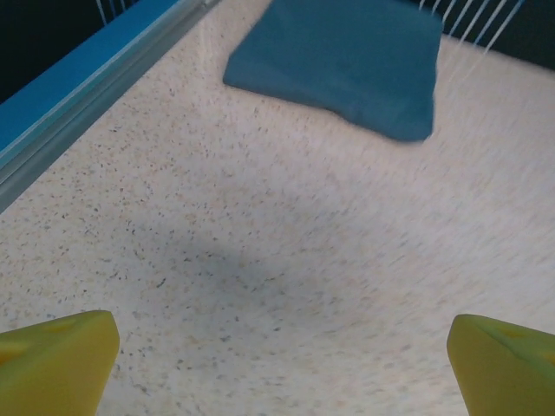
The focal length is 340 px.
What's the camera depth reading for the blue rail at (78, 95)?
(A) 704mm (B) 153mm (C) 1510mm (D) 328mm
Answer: D
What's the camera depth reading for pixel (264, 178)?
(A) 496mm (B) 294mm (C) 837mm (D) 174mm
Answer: B
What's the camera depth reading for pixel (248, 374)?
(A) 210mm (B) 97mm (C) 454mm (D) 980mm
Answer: A
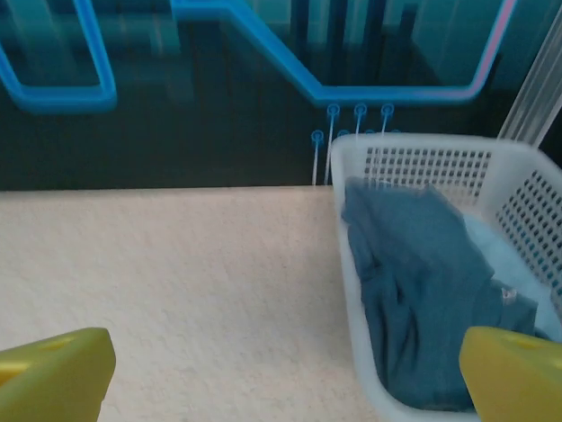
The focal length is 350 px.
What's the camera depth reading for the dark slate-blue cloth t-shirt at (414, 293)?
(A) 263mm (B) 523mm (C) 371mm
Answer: A
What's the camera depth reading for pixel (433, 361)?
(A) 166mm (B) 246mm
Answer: B
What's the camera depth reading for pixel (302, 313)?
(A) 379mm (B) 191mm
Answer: A
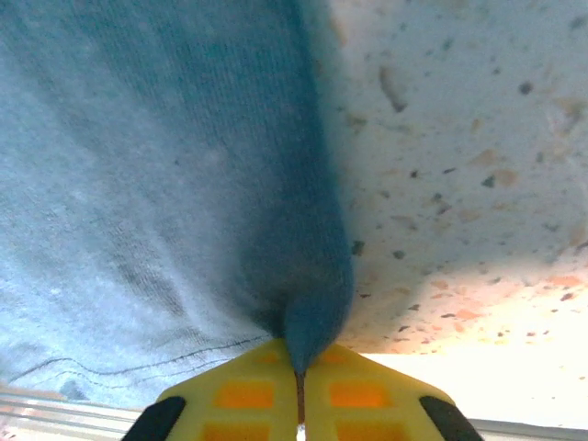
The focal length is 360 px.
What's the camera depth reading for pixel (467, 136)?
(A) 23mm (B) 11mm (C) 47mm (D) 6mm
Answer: C
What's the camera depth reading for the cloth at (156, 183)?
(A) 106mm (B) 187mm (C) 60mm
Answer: C
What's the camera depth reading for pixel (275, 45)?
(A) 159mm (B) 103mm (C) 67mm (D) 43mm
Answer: D
